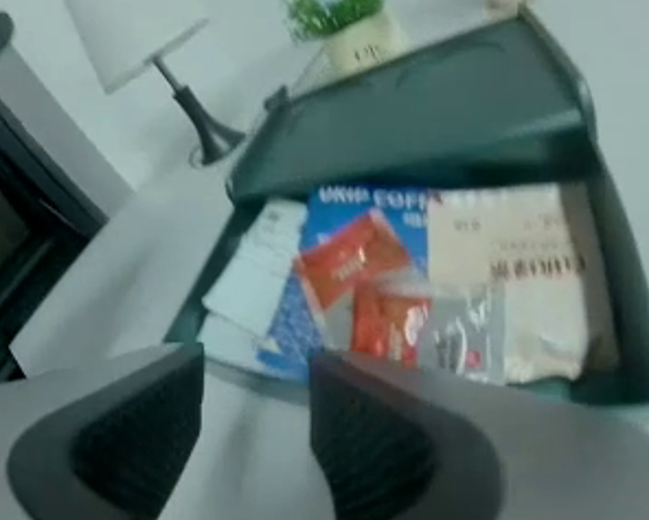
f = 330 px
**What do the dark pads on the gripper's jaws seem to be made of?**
Textured black rubber

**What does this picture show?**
A two-jawed gripper faces a dark green tray or box holding assorted packets on a white surface, with a lamp and a potted plant behind it.

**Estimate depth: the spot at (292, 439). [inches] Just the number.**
7.1

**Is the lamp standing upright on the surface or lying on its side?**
The lamp is standing upright on its base, though the camera's angle makes it look tilted.

